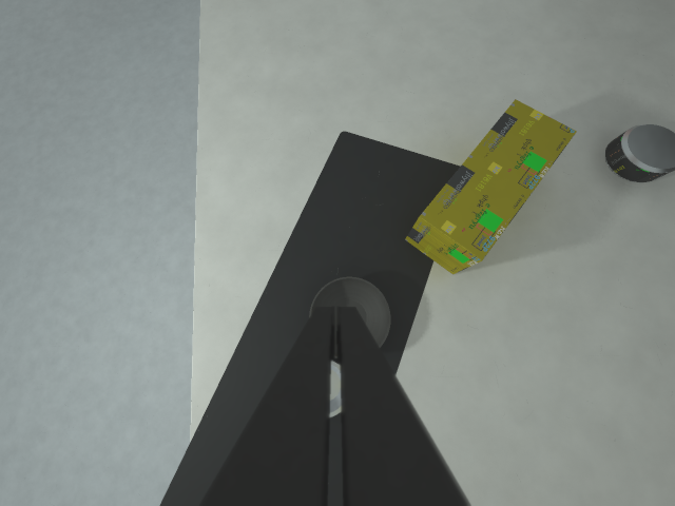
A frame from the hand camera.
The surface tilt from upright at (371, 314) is 63°.
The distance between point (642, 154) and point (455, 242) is 34.4 cm.
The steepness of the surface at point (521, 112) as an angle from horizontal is 0°.
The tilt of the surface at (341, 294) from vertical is 59°.
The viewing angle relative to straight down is 16°.
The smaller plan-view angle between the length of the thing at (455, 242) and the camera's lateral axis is 50°.
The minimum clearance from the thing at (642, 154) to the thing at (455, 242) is 11.6 cm.
